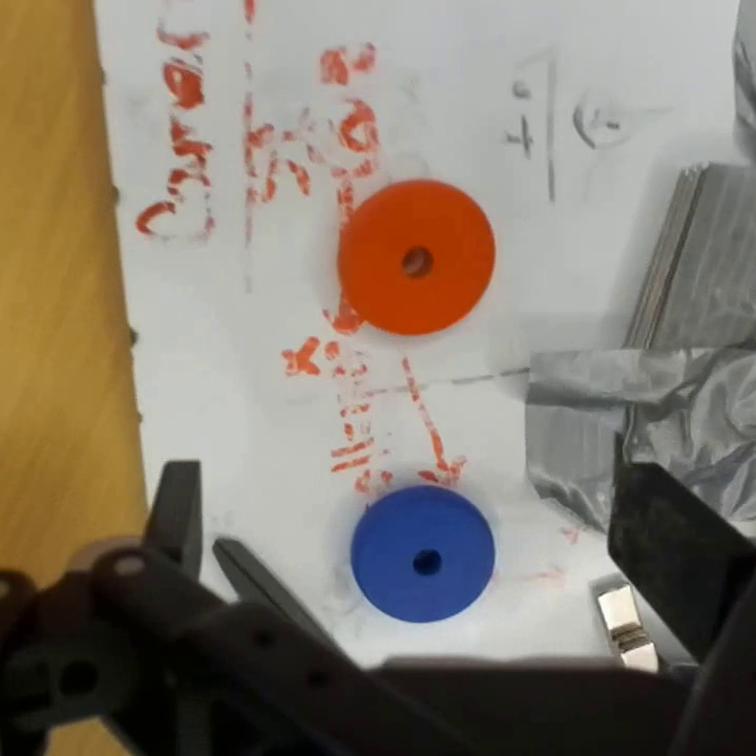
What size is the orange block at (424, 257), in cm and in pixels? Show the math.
Actual span ≈ 3.8 cm
Edge pixels: (338, 257), (495, 257)
Apparent span = 495 − 338 = 157 px
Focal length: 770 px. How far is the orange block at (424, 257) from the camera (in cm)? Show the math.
Distance = focal length × actual span ÷ apparent span = 770 × 3.8 ÷ 157 = 18.6 cm
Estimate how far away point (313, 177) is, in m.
0.188
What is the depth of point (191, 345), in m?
0.198
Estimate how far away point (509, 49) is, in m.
0.182
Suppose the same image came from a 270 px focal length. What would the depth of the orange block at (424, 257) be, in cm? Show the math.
Distance = focal length × actual span ÷ apparent span = 270 × 3.8 ÷ 157 = 6.5 cm
